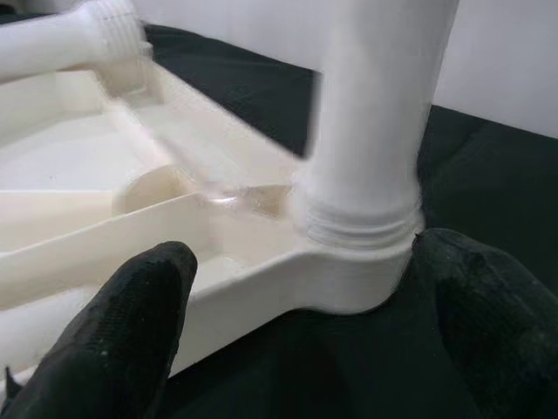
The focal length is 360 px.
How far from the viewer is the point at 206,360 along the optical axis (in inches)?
5.45

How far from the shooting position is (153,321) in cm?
7.1

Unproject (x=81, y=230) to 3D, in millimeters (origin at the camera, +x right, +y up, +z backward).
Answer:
(-74, -7, -129)

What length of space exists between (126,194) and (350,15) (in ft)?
0.37

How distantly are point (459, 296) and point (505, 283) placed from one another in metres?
0.01

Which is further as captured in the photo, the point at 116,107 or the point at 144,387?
the point at 116,107

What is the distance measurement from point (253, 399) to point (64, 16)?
33.0 centimetres

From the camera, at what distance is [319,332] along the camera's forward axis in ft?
0.50

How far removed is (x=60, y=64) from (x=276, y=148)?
221mm

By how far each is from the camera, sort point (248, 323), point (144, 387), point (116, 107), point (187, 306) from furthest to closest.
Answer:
1. point (116, 107)
2. point (248, 323)
3. point (187, 306)
4. point (144, 387)

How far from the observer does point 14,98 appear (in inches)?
10.63

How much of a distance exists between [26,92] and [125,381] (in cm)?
30.5

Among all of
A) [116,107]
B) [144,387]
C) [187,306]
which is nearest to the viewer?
[144,387]

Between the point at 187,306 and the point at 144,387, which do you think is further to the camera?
the point at 187,306

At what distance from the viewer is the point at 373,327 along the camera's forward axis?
154 millimetres

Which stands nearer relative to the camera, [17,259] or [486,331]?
[486,331]

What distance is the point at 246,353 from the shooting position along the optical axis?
14.4cm

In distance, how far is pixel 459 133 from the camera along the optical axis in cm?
31.6

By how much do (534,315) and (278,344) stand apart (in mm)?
104

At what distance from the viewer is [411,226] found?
141mm

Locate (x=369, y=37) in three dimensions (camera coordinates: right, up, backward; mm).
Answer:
(24, 50, -102)

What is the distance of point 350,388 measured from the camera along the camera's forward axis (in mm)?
133

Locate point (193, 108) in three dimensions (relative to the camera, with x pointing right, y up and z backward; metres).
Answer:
(-0.071, 0.081, -0.281)
